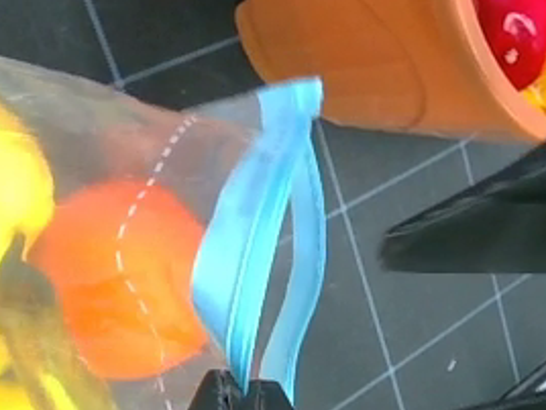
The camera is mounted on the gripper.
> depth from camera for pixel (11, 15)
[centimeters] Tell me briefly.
In camera coordinates, pixel (11, 15) has a depth of 35.5 centimeters.
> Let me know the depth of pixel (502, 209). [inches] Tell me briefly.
Pixel (502, 209) lies at roughly 8.3 inches from the camera.
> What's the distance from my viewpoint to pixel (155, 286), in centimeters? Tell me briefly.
Along the camera's viewing axis, pixel (155, 286) is 27.1 centimeters out.
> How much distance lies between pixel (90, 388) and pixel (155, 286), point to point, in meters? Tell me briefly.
The Euclidean distance from pixel (90, 388) to pixel (155, 286) measures 0.043 meters.
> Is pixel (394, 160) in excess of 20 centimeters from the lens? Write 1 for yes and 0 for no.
1
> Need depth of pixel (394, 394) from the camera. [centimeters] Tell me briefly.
The distance between the lens and pixel (394, 394) is 49.2 centimeters.
